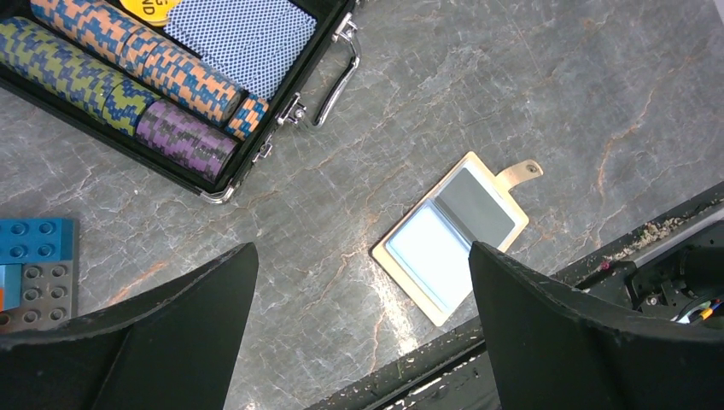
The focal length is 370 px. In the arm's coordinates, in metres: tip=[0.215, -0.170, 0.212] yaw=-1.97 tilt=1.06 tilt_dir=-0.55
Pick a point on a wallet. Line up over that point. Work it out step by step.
Wallet: at (429, 253)
Spot straight below the gripper: (308, 261)
Offset right in the picture ≈ 0.117 m
Offset up in the picture ≈ 0.008 m
Picture right, in the arm's axes = (cos(yaw), sin(yaw)) = (cos(-1.97), sin(-1.97)) = (-0.389, -0.921)
Picture up, in the arm's axes = (-sin(yaw), cos(yaw)) = (0.921, -0.389)
Move = offset right * picture right + offset up * picture up = 0.117 * (-0.389, -0.921) + 0.008 * (0.921, -0.389) = (-0.038, -0.111) m
Target = tip + move = (0.215, -0.170) + (-0.038, -0.111) = (0.177, -0.281) m
Distance to move = sqrt((-0.038)^2 + (-0.111)^2) = 0.117 m
Lined up before moving (within 0.02 m)? 0.117 >= 0.02, so no
